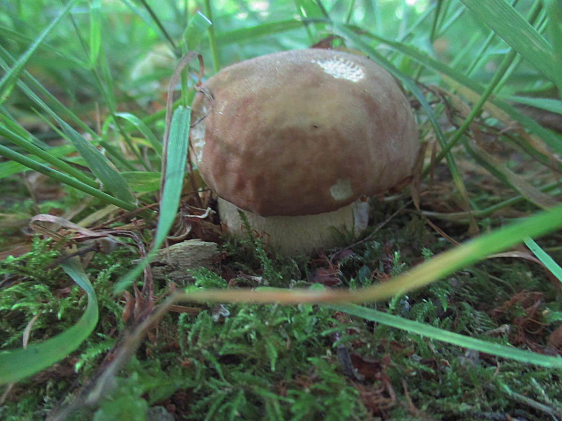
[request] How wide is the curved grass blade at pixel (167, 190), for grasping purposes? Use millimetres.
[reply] 7 mm
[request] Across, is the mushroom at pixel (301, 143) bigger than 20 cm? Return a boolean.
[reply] false
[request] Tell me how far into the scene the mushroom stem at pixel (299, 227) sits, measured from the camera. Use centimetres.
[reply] 18.5 cm
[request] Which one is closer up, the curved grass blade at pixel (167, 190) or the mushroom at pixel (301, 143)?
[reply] the curved grass blade
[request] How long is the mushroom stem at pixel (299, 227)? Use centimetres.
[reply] 5.8 cm
